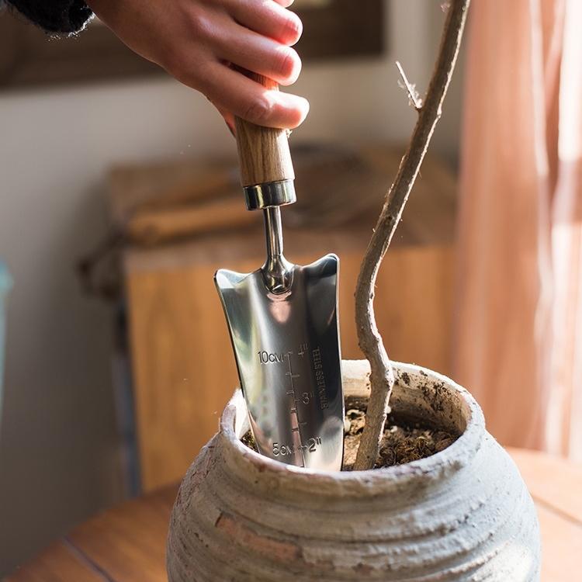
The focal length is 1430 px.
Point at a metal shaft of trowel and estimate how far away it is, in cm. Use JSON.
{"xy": [275, 253], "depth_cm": 76.9}
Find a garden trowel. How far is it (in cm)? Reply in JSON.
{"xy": [285, 321], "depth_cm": 76.8}
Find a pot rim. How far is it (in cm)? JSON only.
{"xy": [379, 474], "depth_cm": 67.7}
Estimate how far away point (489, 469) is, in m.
0.712
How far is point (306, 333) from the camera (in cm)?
76.9
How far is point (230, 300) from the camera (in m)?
0.760
